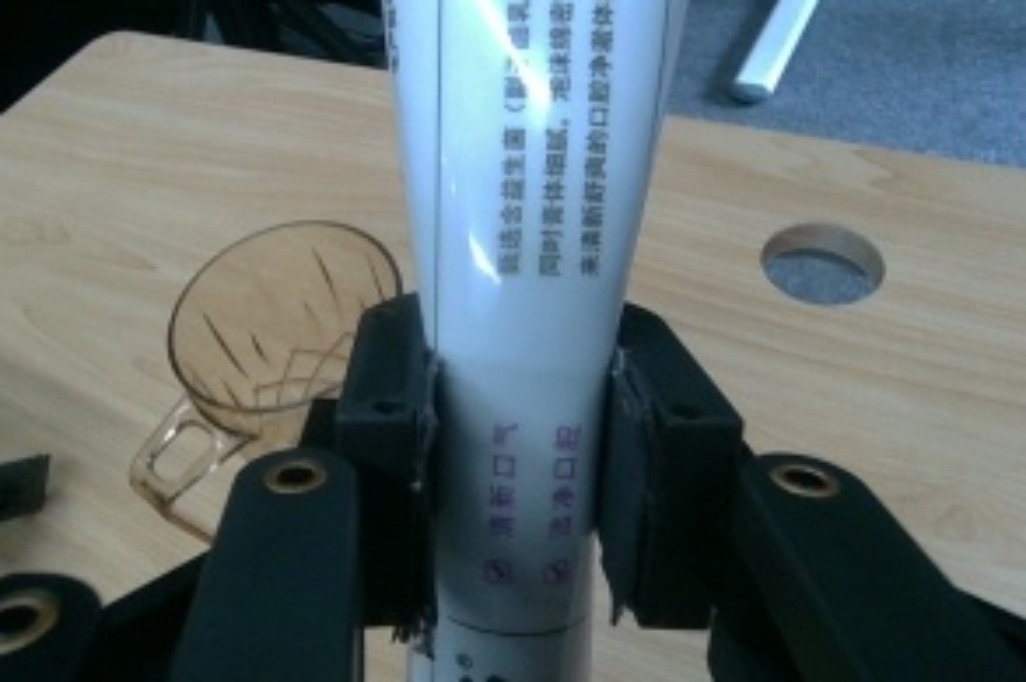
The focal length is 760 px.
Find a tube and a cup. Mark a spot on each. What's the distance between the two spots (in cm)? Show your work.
Tube: pixel (541, 169), depth ≈ 7.7 cm
Cup: pixel (278, 341), depth ≈ 29.9 cm
Offset across the image ≈ 7.4 cm
Depth offset = 29.9 - 7.7 = 22.2 cm
Total distance = √(offset across the image² + depth offset²) = √(7.4² + 22.2²) = 23.4 cm
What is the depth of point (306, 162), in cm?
45.1
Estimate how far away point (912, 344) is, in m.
0.303
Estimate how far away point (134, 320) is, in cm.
39.5
